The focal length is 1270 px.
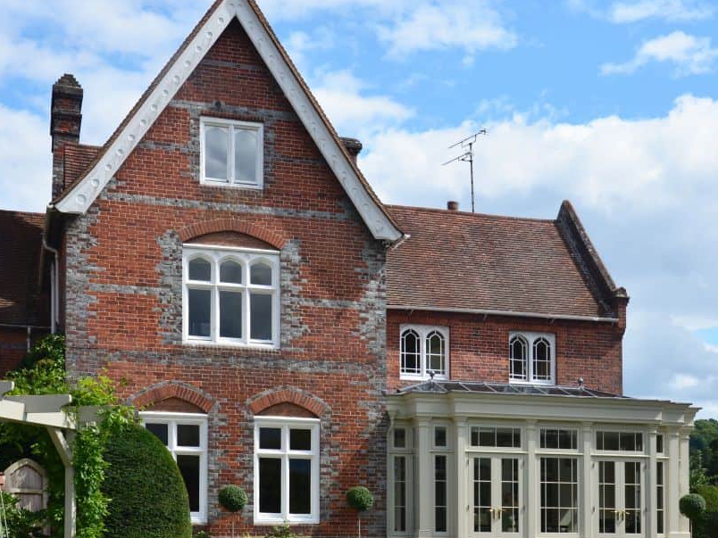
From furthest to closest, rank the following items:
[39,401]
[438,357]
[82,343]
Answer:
1. [438,357]
2. [82,343]
3. [39,401]

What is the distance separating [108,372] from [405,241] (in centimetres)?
1056

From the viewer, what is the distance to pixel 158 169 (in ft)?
92.1

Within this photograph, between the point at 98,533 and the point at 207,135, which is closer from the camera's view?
the point at 98,533

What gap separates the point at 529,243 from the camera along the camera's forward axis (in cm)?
3621

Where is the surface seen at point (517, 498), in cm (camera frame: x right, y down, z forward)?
(363, 526, 2887)

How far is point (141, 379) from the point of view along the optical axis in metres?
27.3

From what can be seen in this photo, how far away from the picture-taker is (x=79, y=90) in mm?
33652

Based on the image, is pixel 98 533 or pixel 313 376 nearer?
pixel 98 533

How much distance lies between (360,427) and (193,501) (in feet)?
13.6

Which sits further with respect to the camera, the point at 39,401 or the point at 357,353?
the point at 357,353

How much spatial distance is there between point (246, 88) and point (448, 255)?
27.5 ft

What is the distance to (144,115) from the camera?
27.9 metres

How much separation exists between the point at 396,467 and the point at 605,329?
8.18 meters

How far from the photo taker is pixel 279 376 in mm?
28426

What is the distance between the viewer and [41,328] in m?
30.2

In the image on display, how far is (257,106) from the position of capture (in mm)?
29060

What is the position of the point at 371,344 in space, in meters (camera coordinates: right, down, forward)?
(0.28, 1.75, 29.32)

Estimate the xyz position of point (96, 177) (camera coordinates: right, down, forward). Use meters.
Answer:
(-5.57, -1.93, 27.38)

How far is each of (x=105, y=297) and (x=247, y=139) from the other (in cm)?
489

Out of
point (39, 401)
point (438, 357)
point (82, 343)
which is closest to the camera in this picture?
point (39, 401)

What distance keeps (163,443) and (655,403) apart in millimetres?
11514

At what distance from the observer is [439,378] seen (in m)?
32.5
